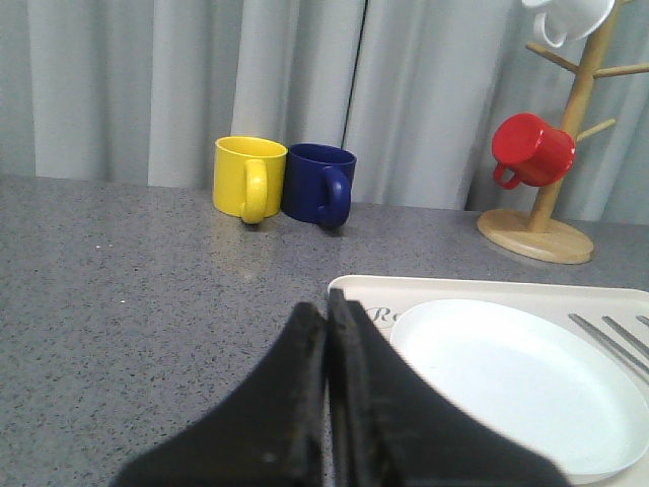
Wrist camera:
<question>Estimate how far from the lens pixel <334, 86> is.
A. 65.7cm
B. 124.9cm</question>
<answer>A.</answer>
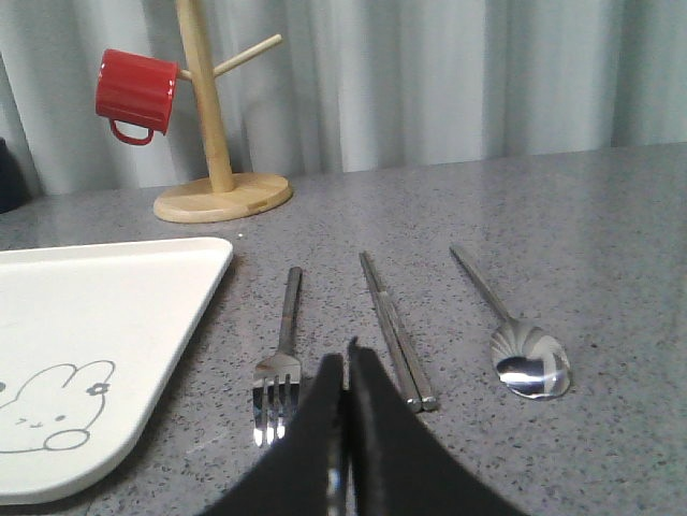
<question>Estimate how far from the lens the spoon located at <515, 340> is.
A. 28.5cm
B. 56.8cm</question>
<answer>A.</answer>
